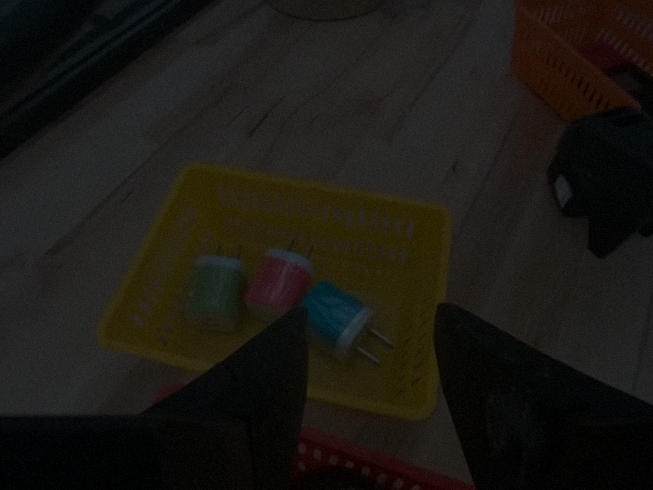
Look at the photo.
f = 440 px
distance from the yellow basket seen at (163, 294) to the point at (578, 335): 23.7 cm
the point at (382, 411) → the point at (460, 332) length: 10.2 cm
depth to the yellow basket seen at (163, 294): 23.5 cm
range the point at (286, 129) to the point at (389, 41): 15.0 cm
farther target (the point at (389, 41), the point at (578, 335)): the point at (389, 41)
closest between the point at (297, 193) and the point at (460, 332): the point at (460, 332)
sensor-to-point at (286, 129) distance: 35.0 cm
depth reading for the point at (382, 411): 17.8 cm
